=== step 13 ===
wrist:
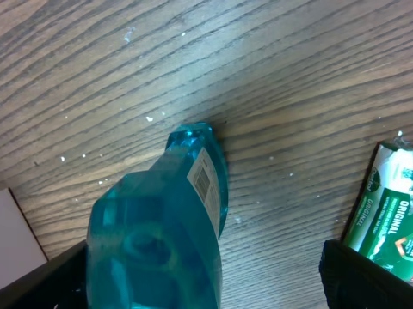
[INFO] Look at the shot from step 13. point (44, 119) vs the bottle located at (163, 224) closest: The bottle located at (163, 224)
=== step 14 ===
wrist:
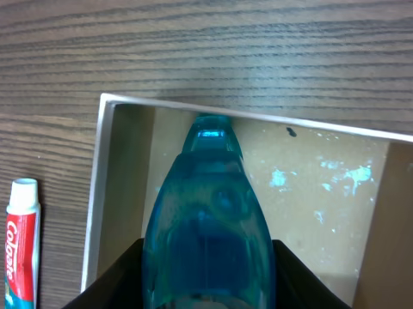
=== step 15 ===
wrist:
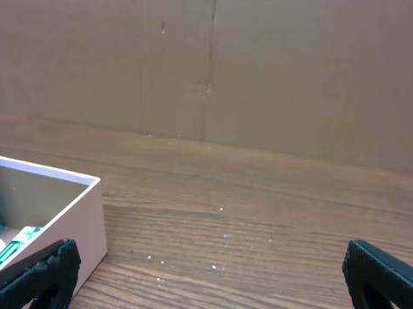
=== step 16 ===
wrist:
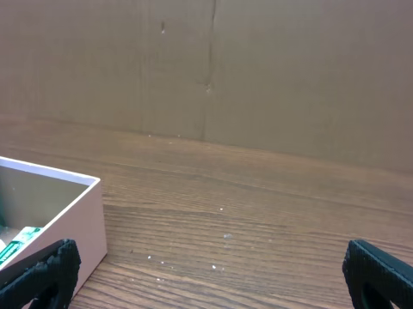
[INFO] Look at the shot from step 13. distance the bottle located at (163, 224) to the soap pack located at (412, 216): 0.170 metres
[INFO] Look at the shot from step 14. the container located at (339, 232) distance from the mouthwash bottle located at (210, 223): 0.200 metres
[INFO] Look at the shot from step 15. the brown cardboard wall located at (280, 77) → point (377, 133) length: 0.231 metres
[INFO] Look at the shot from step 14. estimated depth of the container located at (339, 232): 0.221 metres
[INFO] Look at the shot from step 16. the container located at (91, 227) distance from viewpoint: 0.280 metres
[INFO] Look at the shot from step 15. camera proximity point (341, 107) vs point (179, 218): Point (179, 218)
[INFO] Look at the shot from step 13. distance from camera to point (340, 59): 0.176 metres
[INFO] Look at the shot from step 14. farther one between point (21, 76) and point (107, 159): Point (21, 76)
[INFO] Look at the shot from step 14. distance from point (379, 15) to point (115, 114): 0.205 metres
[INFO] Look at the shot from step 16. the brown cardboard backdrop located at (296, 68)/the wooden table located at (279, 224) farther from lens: The brown cardboard backdrop
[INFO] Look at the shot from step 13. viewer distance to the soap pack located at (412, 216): 0.170 metres
